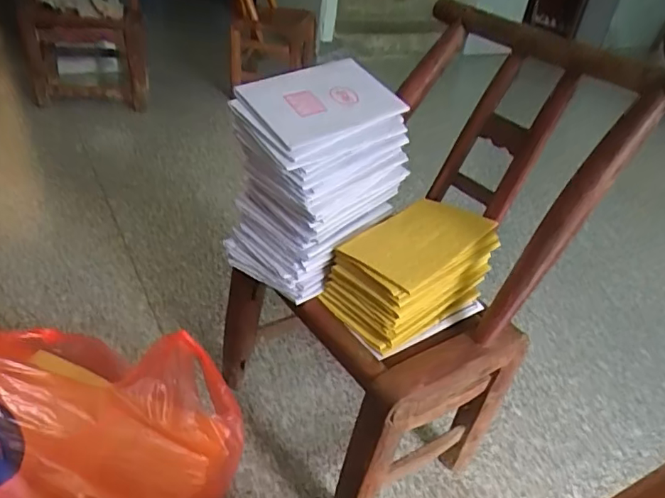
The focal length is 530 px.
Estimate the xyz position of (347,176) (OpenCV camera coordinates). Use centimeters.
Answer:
(1.8, -9.3, 67.7)

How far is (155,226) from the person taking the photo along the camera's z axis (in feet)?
4.349

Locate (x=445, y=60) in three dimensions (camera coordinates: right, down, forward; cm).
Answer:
(17.9, -29.9, 85.0)

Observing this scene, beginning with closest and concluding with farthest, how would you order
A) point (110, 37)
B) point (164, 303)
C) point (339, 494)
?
1. point (339, 494)
2. point (164, 303)
3. point (110, 37)

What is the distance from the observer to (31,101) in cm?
194.9

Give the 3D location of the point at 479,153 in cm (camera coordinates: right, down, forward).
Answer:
(21.8, -14.2, 79.6)

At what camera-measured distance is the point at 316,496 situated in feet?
2.713

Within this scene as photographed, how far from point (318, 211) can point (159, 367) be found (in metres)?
0.373

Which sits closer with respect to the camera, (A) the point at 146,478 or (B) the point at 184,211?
(A) the point at 146,478

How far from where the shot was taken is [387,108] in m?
0.706

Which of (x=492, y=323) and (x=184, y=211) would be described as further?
(x=184, y=211)

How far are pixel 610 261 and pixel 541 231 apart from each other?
1.019 m

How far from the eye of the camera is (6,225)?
1.334m

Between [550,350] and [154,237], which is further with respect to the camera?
[154,237]

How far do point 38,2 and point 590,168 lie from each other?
70.62 inches

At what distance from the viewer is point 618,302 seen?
4.465ft

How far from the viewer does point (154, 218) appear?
1.367m

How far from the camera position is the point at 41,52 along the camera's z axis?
182.5 cm

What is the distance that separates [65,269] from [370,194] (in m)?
0.781

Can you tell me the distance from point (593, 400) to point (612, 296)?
1.417ft

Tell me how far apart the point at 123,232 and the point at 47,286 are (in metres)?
0.234

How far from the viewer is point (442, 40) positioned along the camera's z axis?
864 mm

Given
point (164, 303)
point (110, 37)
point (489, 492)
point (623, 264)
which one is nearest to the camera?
point (489, 492)
